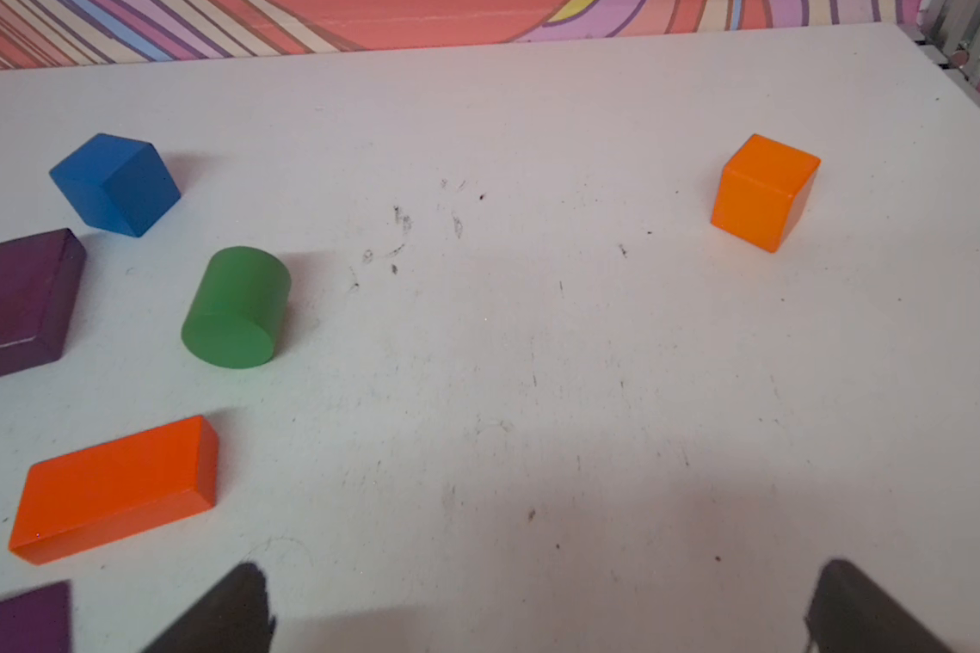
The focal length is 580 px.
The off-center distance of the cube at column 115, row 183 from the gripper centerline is 184 mm to the left.
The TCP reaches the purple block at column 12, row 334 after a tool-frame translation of 194 mm to the left, 27 mm down and 115 mm forward.
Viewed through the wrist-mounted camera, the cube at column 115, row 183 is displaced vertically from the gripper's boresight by 6 mm up.
